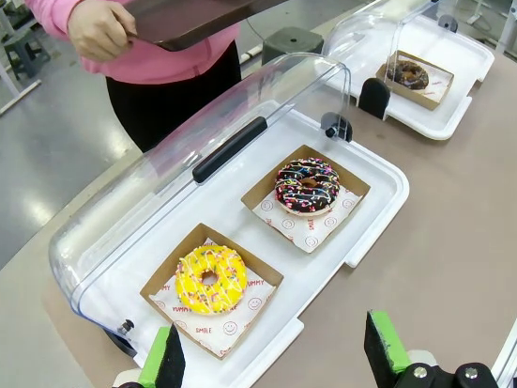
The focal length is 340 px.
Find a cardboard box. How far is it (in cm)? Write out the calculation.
Pixel: (202, 233)
Opposite edges: (168, 256), (253, 319)
Size in pixels = √((253 - 168)² + (319 - 256)²) = 106 px
Real size ≈ 14.1 cm
Distance from the camera = focal length × real size / size in pixels = 340 × 14.1 / 106 = 45.2 cm
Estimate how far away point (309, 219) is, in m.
0.477
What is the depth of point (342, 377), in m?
0.384
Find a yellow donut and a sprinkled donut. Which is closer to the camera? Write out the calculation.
Yellow donut: at (219, 261), depth ≈ 42.9 cm
Sprinkled donut: at (306, 186), depth ≈ 47.3 cm
Depths: 42.9 < 47.3
Answer: yellow donut
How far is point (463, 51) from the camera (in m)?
0.694
